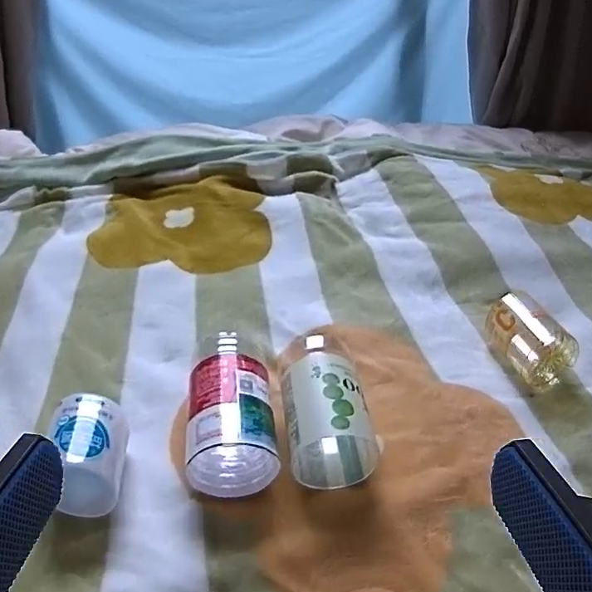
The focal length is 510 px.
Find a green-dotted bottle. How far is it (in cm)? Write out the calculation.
Pixel: (331, 423)
Endpoints: (286, 417), (367, 407)
Apparent size = sqrt((367 - 286)^2 + (417 - 407)^2) = 82 px
Physical size: about 5.7 cm
Distance = focal length * physical size / apparent size = 510 * 5.7 / 82 = 35.5 cm
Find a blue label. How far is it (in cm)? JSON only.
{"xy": [89, 452], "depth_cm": 30.6}
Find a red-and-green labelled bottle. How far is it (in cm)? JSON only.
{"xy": [232, 419], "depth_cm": 32.9}
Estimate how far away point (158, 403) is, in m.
0.42
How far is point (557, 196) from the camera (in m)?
0.66
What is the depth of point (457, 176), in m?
0.71
